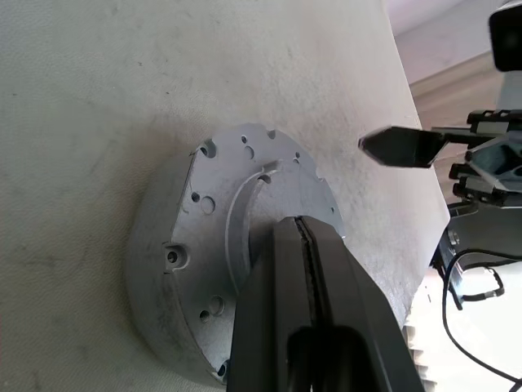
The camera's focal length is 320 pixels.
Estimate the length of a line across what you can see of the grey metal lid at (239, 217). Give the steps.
Physical span ≈ 9.9 cm
Edges: (143, 337), (299, 144)
Span in the image = √((299 − 143)² + (337 − 144)²) = 248 px
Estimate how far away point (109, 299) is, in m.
0.104
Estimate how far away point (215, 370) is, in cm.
8.9
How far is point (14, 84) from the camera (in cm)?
9.5
